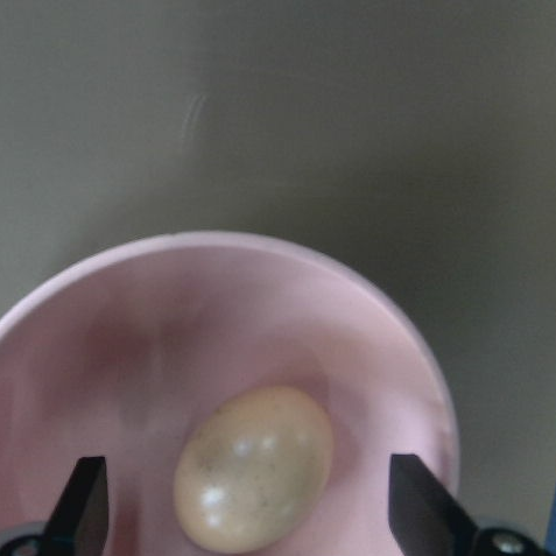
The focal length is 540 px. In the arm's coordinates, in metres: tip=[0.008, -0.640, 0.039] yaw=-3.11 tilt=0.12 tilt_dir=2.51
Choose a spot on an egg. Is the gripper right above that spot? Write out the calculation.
Egg: pixel (253, 465)
Going straight down, the gripper lands at: (245, 475)
Error right in the image ≈ 0.002 m
Error up in the image ≈ 0.005 m
Image right, in the arm's axes = (cos(yaw), sin(yaw)) = (cos(-3.11), sin(-3.11)) = (-1.000, -0.032)
Image up, in the arm's axes = (-sin(yaw), cos(yaw)) = (0.032, -1.000)
Move = error right · image right + error up · image up = 0.002 · (-1.000, -0.032) + 0.005 · (0.032, -1.000) = (-0.002, -0.005) m
Target = tip + move = (0.008, -0.640) + (-0.002, -0.005) = (0.006, -0.645) m
Distance to move = √((-0.002)² + (-0.005)²) = 0.005 m
Lined up (within 0.02 m)? 0.005 < 0.02, so yes
